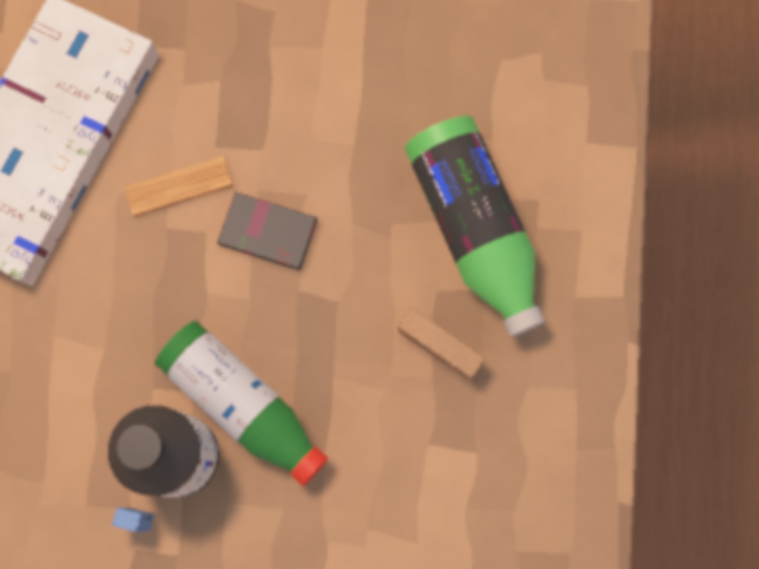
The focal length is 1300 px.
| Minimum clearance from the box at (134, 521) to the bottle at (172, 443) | 0.016 metres |
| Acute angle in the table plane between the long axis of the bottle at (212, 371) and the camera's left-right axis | 42° |
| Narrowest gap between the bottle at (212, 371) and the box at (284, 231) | 0.067 metres |
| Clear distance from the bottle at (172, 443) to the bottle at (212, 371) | 0.008 metres |
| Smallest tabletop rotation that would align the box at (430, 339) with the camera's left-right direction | 35° |
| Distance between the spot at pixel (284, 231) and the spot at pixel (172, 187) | 0.101 metres |
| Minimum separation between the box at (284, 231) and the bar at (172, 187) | 0.008 metres |
